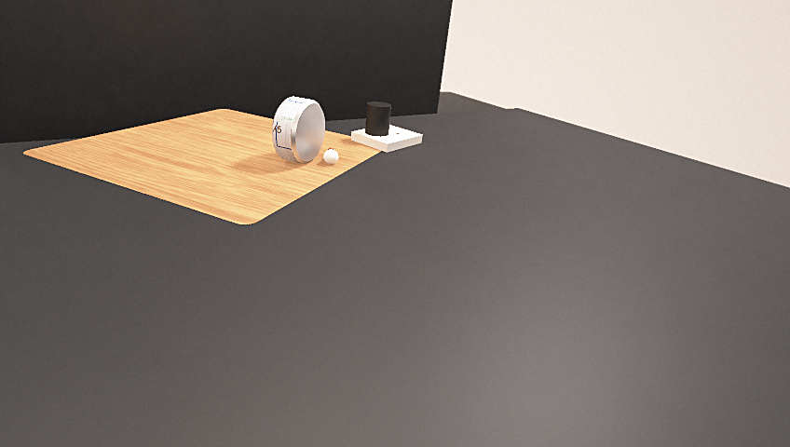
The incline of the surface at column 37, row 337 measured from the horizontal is 0 degrees.
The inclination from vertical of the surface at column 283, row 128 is 17 degrees.
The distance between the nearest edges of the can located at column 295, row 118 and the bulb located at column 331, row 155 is 9 millimetres.
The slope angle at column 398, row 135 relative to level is 1 degree.
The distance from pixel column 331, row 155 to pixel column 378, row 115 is 134 millimetres.
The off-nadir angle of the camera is 63 degrees.
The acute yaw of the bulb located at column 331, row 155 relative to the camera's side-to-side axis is 83 degrees.
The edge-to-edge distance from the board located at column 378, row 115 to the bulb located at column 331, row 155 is 85 millimetres.
